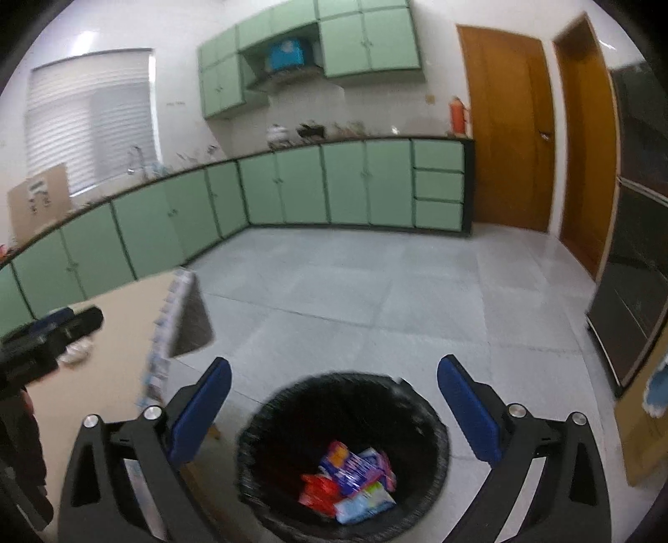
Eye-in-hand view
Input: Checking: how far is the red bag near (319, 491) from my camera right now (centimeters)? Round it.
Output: 38 centimeters
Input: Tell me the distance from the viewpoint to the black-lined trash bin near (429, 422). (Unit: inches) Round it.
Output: 14 inches
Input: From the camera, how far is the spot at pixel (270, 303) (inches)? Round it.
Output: 51 inches
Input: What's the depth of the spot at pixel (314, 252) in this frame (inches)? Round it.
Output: 71 inches
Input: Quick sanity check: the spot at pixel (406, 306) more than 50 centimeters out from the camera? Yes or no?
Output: Yes
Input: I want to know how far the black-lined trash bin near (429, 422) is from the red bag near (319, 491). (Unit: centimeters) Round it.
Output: 26 centimeters
